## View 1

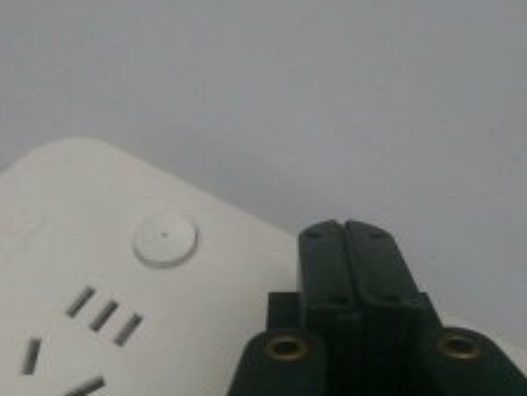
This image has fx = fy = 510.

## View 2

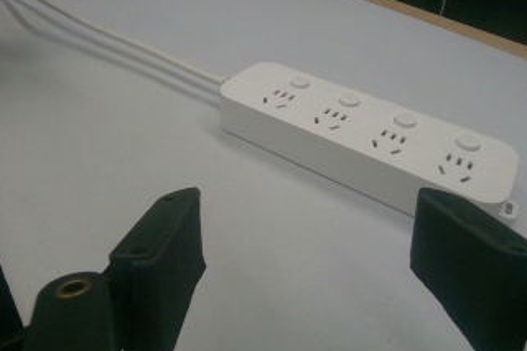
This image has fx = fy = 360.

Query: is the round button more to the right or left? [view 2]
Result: Right.
